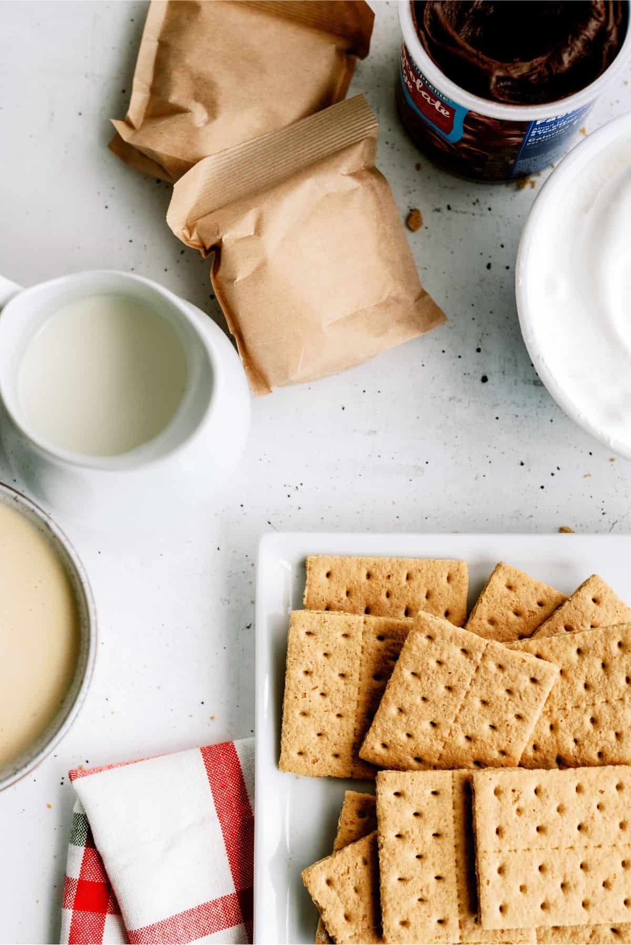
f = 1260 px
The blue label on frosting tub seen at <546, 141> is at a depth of 48.8 cm.
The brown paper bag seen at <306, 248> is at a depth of 51.0 cm.
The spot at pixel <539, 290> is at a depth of 49.1 cm.
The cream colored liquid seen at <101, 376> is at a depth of 47.6 cm.
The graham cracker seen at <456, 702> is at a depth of 49.2 cm.
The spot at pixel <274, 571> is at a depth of 51.7 cm.
